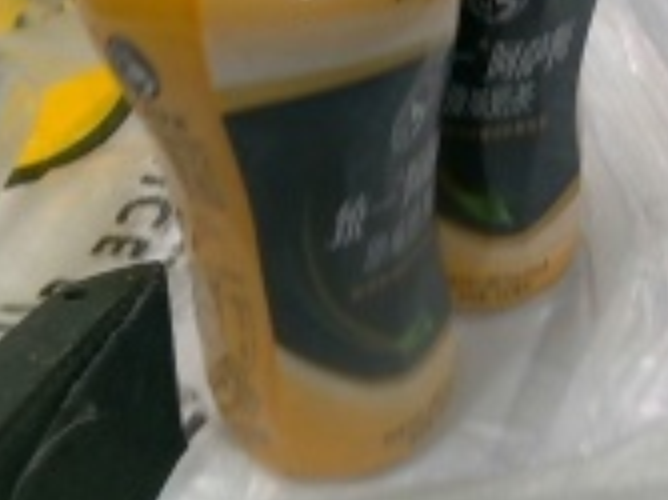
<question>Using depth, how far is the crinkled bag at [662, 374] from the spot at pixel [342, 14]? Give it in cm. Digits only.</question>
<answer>14.1</answer>
